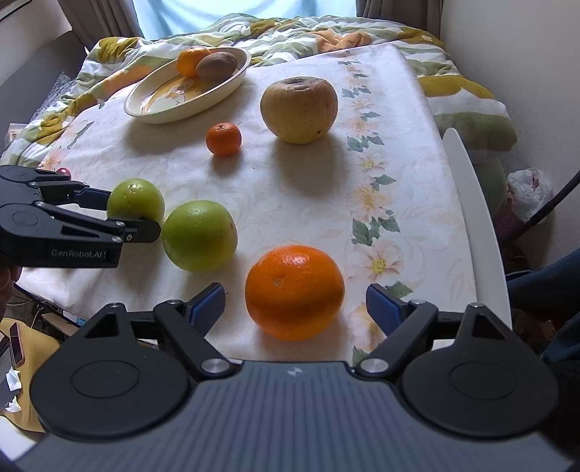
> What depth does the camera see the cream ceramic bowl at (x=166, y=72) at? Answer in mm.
Approximately 366 millimeters
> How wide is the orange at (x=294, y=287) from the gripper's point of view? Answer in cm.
Approximately 4.9 centimeters
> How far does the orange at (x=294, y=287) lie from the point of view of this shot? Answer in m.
Approximately 0.120 meters
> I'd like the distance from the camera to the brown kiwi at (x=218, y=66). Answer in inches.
Approximately 12.2 inches
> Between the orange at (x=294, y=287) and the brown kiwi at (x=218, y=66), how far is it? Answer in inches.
Approximately 12.7 inches
